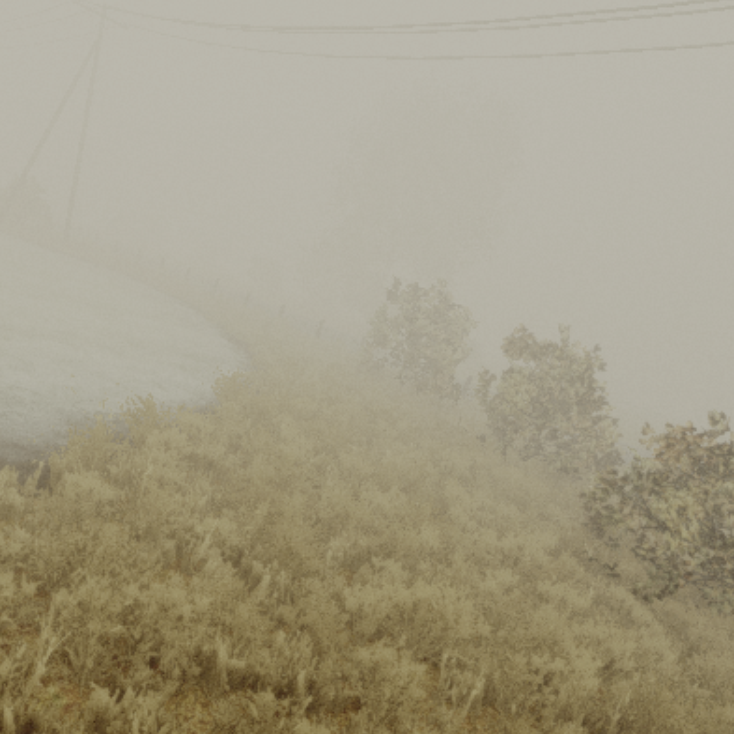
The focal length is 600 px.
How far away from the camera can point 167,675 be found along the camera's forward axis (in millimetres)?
3711

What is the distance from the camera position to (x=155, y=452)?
667 centimetres

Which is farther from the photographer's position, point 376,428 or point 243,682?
point 376,428

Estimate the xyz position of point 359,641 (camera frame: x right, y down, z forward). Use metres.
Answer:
(-0.08, 2.43, 5.15)

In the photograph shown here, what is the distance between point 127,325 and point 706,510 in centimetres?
1521

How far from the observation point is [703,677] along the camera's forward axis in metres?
6.59

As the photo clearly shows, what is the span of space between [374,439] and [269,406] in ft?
8.59

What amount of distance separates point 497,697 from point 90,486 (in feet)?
13.3

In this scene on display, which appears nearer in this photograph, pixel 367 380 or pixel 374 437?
pixel 374 437

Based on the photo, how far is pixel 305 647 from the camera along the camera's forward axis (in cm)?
413

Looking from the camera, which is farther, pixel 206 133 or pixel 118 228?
pixel 206 133

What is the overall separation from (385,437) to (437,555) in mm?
5420

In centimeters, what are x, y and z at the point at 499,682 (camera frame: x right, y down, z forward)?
(106, 257, 483)

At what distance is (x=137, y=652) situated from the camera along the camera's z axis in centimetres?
354

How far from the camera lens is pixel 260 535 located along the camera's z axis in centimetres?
575

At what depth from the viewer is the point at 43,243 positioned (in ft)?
103

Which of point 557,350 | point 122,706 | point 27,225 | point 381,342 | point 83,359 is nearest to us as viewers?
point 122,706

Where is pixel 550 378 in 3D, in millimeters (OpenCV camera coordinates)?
(3978, 299, 13807)

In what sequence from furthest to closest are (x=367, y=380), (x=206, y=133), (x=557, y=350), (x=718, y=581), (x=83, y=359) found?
(x=206, y=133)
(x=367, y=380)
(x=557, y=350)
(x=83, y=359)
(x=718, y=581)
